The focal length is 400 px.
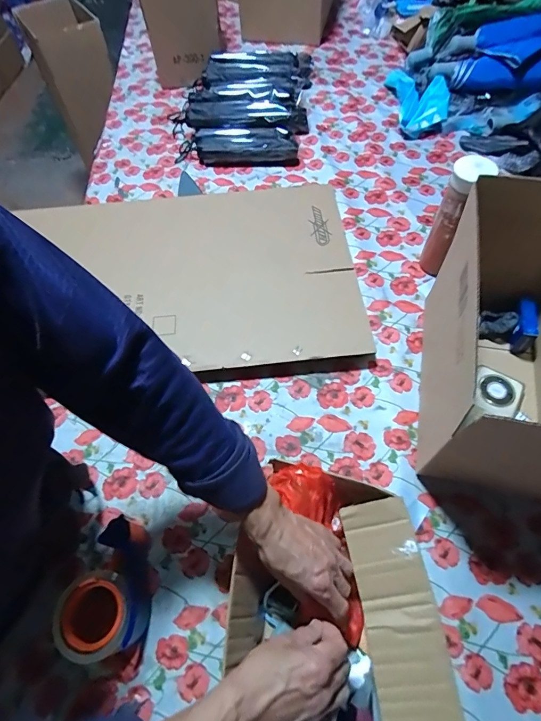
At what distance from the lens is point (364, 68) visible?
1225mm

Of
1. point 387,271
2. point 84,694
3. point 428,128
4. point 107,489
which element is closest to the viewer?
point 84,694

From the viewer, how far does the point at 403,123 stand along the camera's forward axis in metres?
1.045

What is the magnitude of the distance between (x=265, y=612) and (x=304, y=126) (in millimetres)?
1091

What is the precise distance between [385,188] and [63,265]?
0.821 m

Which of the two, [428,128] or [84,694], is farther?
[428,128]

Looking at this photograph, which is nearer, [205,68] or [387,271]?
[387,271]

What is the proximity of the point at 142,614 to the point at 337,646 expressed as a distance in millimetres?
272

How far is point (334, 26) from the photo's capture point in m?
1.383

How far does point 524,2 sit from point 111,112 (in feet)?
3.762

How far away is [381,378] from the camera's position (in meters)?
0.701

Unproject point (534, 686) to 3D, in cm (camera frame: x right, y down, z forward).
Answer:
(32.2, 39.6, 48.5)

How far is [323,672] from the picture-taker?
0.377m

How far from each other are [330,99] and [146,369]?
3.643 feet

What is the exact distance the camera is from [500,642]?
1.662 feet

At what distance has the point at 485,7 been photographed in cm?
104.8

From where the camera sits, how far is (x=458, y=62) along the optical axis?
1023 millimetres

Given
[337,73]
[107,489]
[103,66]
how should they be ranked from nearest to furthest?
[107,489], [337,73], [103,66]

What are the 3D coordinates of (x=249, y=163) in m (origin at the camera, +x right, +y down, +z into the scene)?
(-0.051, -0.491, 0.995)

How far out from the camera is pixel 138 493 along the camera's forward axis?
2.005 ft

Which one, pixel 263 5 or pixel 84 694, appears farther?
pixel 263 5

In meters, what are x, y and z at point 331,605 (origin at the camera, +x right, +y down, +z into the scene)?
(0.067, 0.269, 0.439)

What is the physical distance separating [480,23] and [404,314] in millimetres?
875
